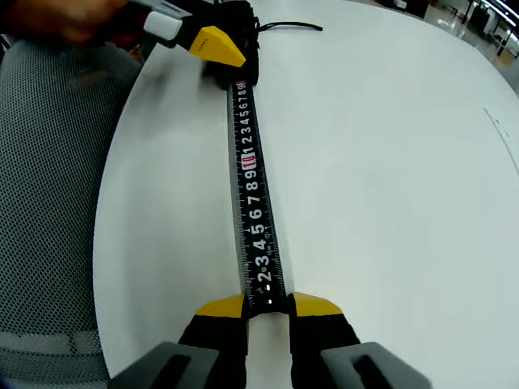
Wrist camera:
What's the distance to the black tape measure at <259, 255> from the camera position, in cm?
around 12.2 cm
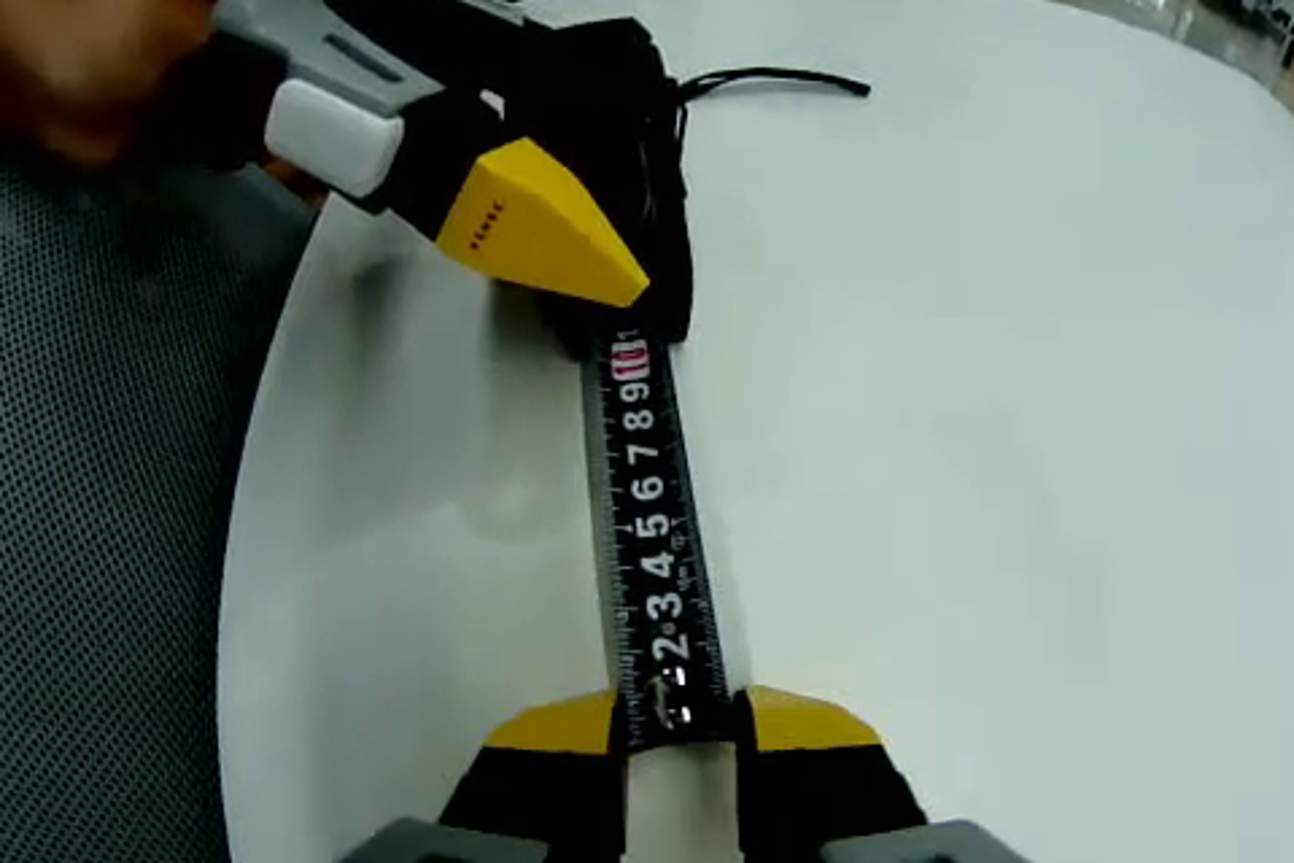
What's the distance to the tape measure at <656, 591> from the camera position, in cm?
around 12.4 cm
